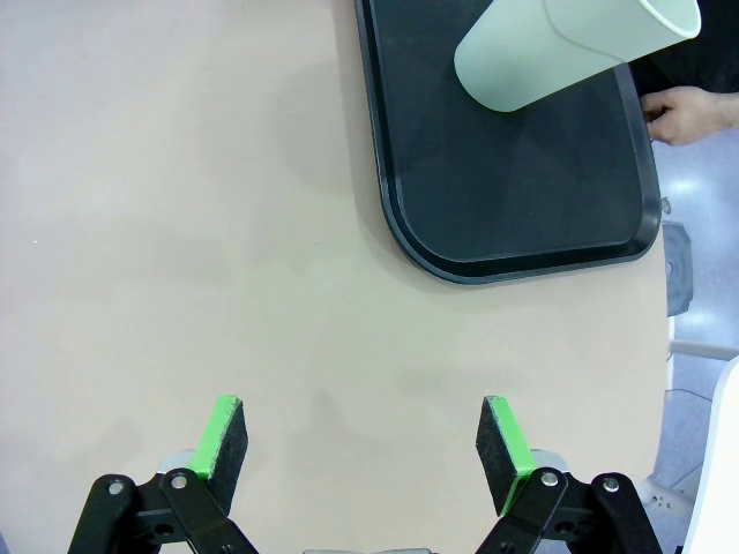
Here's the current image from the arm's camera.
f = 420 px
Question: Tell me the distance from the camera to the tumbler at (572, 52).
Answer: 177 mm.

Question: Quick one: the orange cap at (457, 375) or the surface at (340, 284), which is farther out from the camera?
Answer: Not visible.

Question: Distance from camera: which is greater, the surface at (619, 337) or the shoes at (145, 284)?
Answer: No shoes in this image.

